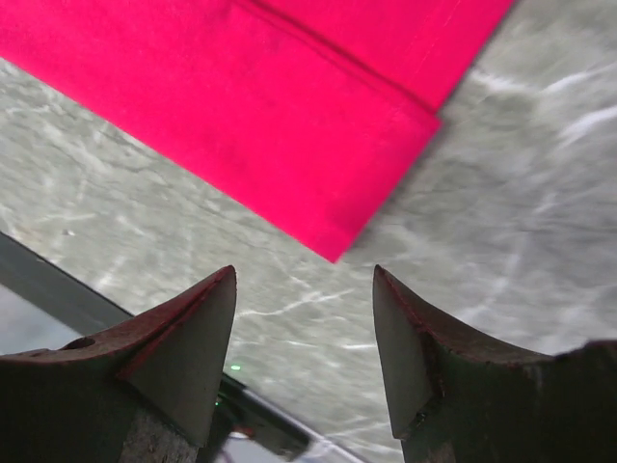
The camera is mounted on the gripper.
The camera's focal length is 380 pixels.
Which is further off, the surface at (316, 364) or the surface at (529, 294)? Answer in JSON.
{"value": "surface at (316, 364)"}

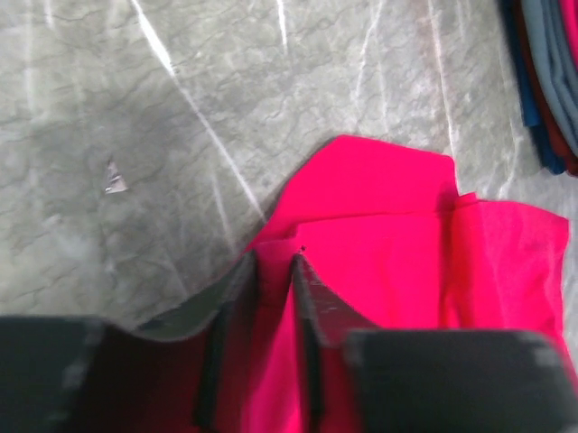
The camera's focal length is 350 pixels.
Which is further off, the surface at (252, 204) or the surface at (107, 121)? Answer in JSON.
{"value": "surface at (252, 204)"}

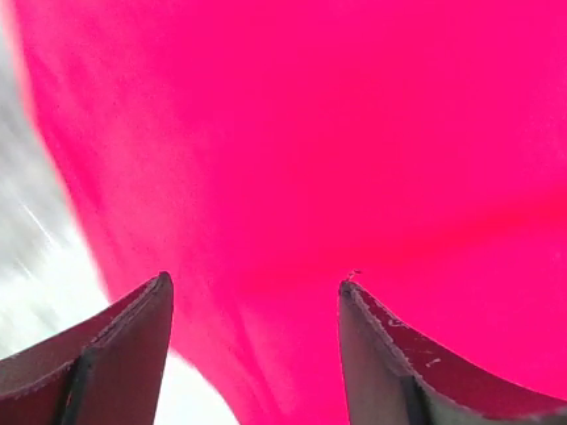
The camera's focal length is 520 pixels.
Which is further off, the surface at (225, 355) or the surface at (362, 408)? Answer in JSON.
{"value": "surface at (225, 355)"}

